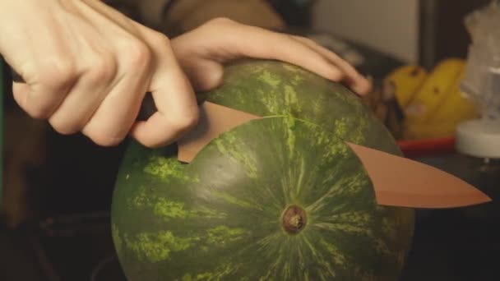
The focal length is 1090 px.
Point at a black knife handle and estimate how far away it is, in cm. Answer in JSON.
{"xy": [144, 107], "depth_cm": 69.6}
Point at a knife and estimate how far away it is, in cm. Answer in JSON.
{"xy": [384, 176], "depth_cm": 71.6}
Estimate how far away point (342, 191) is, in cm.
70.9
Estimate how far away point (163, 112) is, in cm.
66.5
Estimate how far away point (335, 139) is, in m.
0.711
